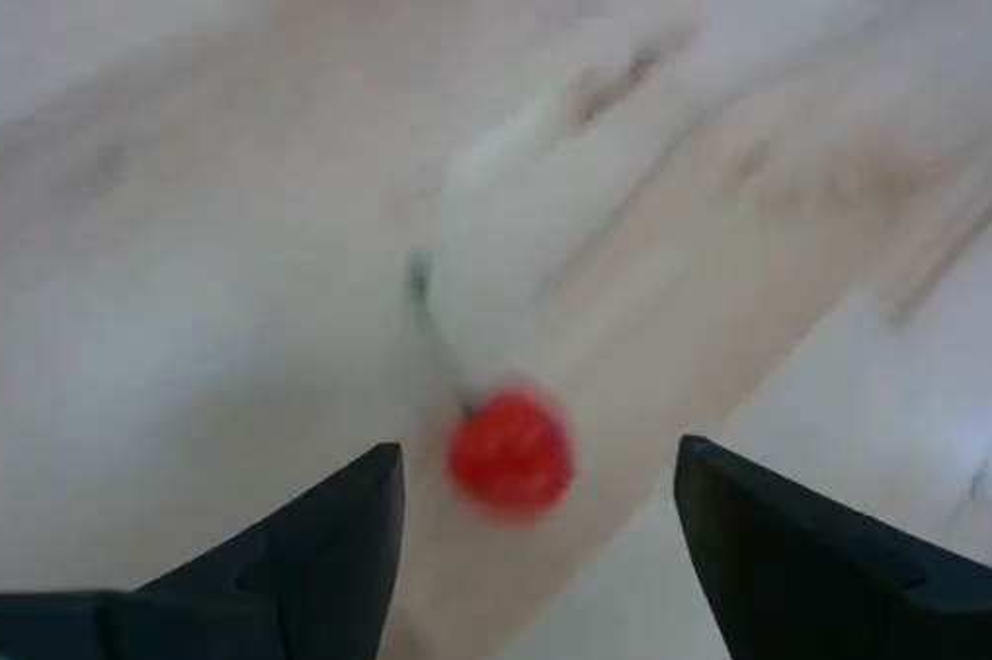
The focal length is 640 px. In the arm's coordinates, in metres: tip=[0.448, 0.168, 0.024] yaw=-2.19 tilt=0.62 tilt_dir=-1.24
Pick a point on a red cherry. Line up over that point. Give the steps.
Red cherry: at (508, 459)
Spot straight below the gripper: (526, 467)
Offset right in the picture ≈ -0.004 m
Offset up in the picture ≈ 0.002 m
Picture right, in the arm's axes = (cos(yaw), sin(yaw)) = (cos(-2.19), sin(-2.19)) = (-0.580, -0.814)
Picture up, in the arm's axes = (-sin(yaw), cos(yaw)) = (0.814, -0.580)
Move = offset right × picture right + offset up × picture up = -0.004 × (-0.580, -0.814) + 0.002 × (0.814, -0.580) = (0.004, 0.002) m
Target = tip + move = (0.448, 0.168) + (0.004, 0.002) = (0.452, 0.170) m
Distance to move = √(0.004² + 0.002²) = 0.004 m
Lined up to begin with (within 0.02 m)? 0.004 < 0.02, so yes
